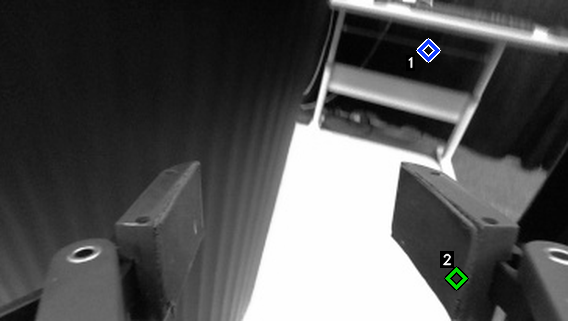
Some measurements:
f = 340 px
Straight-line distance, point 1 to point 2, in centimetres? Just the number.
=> 191.5
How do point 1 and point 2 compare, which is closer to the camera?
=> point 2
